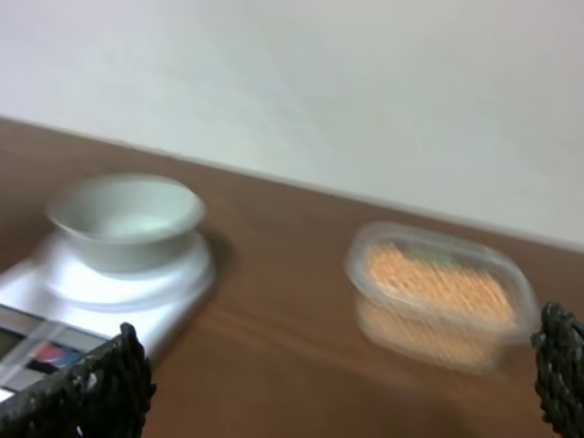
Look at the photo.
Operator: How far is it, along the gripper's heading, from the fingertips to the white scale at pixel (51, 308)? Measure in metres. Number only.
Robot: 0.186
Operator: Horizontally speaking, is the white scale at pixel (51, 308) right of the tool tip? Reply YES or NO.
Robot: NO.
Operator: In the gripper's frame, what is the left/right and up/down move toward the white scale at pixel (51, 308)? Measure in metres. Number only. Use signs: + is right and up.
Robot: (-0.229, -0.129)
